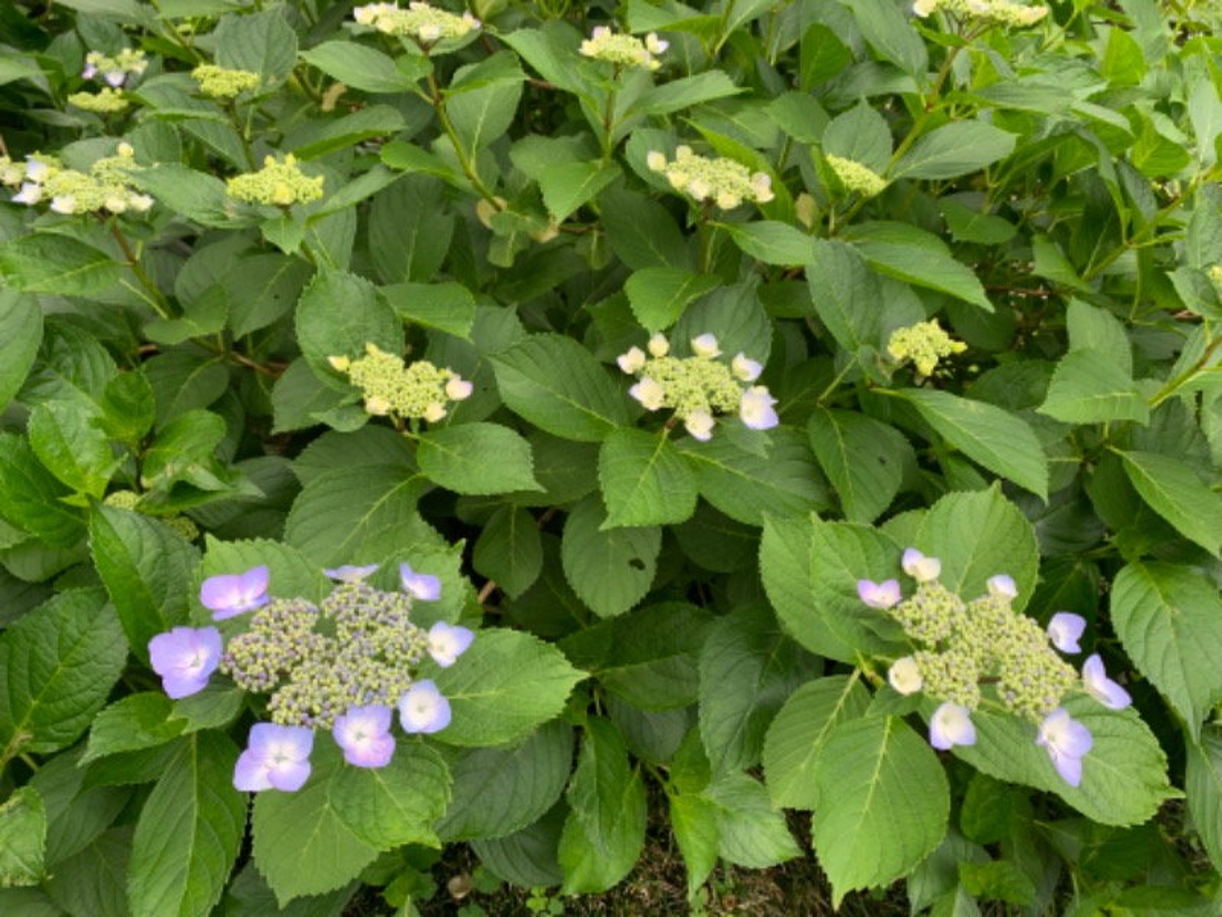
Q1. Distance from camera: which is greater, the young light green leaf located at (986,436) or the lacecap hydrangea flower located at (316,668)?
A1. the young light green leaf

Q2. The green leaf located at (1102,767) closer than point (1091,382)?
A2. yep

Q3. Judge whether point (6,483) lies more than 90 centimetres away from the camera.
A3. nope

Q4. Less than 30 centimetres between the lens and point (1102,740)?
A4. nope

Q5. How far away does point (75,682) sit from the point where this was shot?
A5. 0.482 metres

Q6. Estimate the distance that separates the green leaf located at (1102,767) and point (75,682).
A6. 0.420 metres

